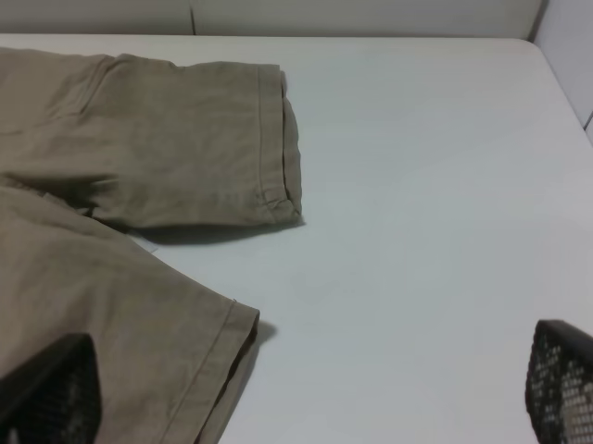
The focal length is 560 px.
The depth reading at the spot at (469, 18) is 651 millimetres.
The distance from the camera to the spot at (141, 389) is 357 millimetres.
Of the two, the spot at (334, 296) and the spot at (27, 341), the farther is the spot at (334, 296).
